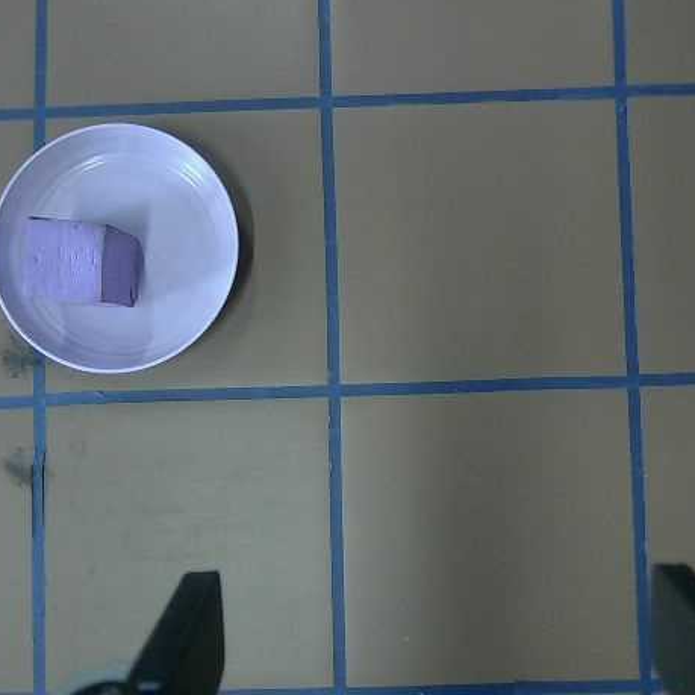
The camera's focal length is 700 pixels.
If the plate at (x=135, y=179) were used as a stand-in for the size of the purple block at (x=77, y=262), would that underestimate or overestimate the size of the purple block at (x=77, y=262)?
Overestimate
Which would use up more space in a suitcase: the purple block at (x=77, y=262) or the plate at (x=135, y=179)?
The plate
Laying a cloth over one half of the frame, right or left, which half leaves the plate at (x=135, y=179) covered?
Left
